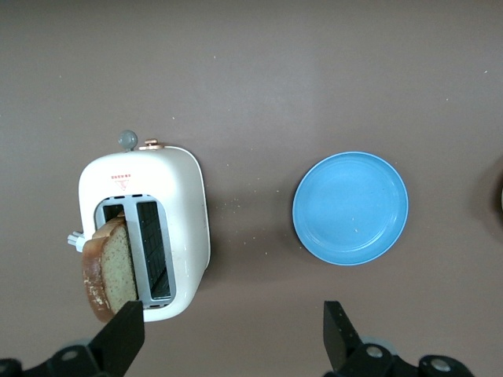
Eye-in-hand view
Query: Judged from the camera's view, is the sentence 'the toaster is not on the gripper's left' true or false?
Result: false
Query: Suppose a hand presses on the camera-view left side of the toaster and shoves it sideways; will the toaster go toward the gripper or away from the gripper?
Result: toward the gripper
